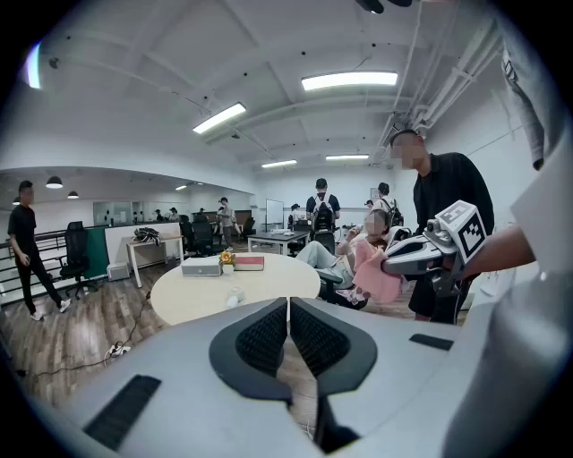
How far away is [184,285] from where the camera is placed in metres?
0.613

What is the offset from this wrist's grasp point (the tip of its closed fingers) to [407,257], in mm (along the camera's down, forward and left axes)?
(-11, 71, -195)

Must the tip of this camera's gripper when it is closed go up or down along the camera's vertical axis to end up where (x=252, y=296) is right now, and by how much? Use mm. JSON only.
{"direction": "down", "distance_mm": 245}

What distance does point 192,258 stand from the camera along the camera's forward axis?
0.828 metres

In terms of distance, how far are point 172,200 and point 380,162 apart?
7.394 m

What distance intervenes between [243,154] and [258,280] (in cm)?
524.6

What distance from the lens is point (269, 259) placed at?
3.707 ft

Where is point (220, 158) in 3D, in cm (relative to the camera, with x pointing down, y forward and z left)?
(-258.8, 418.5, 231.4)

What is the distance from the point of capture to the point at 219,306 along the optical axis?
1.604 ft

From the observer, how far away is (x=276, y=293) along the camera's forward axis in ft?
2.010

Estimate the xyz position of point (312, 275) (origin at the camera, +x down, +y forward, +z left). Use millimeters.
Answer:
(273, 827, -167)

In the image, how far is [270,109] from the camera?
2552mm

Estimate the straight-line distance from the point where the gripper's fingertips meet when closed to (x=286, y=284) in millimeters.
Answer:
637

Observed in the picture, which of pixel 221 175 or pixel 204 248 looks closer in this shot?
pixel 204 248

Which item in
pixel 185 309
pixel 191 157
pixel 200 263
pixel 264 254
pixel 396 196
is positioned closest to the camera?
pixel 185 309

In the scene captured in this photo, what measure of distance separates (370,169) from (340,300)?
513.3 centimetres

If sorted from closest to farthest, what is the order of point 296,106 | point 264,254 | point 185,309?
point 185,309
point 264,254
point 296,106

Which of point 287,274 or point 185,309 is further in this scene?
point 287,274

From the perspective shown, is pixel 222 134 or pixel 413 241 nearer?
pixel 413 241

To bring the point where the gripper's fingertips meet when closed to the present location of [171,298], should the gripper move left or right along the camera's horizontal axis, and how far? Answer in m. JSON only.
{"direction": "left", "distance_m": 0.543}

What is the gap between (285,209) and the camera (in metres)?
5.683

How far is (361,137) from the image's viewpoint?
3.234 metres

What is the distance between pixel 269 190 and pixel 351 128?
390.9cm

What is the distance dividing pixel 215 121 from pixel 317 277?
2.956 m

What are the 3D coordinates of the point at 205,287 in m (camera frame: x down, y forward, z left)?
(0.292, 0.622, 0.423)

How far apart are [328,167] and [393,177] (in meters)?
2.504

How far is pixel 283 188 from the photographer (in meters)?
5.623
